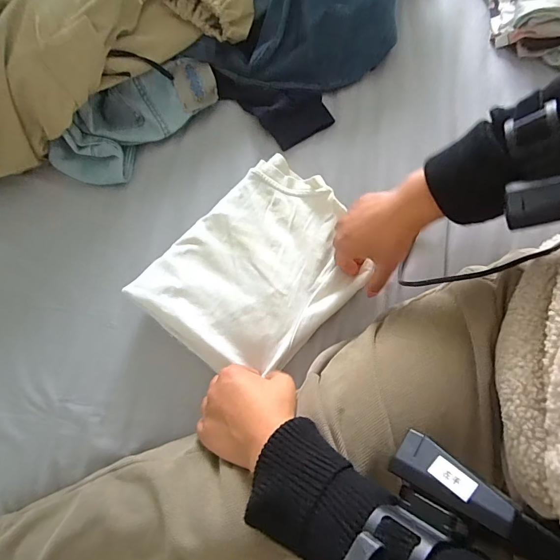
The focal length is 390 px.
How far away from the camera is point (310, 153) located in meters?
0.576

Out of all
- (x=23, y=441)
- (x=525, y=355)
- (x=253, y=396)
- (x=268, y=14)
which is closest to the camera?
(x=525, y=355)

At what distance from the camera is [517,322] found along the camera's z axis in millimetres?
311

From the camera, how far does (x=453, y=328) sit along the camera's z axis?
0.353 meters

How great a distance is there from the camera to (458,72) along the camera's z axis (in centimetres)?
58.6

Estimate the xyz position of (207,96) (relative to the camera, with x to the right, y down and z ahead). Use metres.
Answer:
(-0.108, -0.272, 0.579)

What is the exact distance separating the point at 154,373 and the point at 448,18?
0.689 m

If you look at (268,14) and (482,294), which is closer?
(482,294)

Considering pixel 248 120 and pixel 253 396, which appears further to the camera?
pixel 248 120

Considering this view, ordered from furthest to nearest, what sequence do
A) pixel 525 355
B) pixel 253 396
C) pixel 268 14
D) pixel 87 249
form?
pixel 268 14 → pixel 87 249 → pixel 253 396 → pixel 525 355

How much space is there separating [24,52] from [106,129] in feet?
0.427

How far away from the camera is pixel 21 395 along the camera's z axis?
442 millimetres

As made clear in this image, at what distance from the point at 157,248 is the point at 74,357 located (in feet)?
0.581

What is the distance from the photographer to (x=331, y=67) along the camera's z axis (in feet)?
1.920

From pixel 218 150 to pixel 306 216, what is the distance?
19.8 cm

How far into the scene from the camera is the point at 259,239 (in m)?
0.488

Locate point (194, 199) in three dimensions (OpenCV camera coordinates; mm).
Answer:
(-127, -121, 582)

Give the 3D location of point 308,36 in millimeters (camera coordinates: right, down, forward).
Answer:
(41, -348, 558)

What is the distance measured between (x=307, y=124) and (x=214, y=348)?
35.8 centimetres

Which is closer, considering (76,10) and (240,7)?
(76,10)

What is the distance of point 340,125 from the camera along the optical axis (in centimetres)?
58.0

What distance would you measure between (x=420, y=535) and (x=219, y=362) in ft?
0.897

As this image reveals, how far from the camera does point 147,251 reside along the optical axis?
54.9 cm
